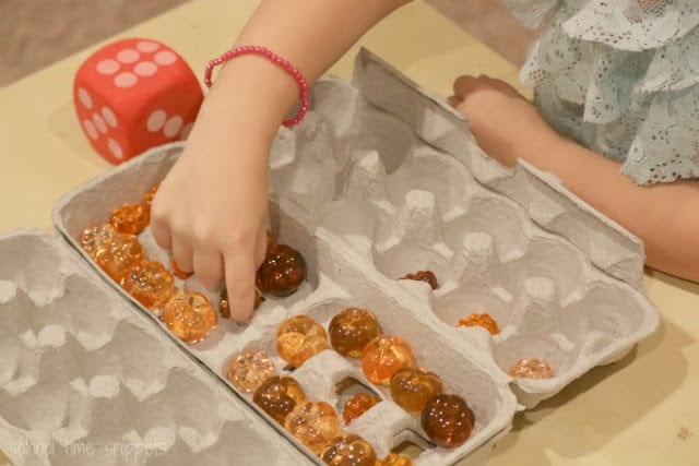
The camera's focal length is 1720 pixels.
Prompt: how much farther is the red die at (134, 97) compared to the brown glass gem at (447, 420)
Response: It's 5.3 inches farther away.

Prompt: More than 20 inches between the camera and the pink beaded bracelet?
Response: Yes.

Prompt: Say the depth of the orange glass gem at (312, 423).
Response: Its depth is about 33.0 inches.

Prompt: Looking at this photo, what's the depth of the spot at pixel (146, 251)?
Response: 37.2 inches.

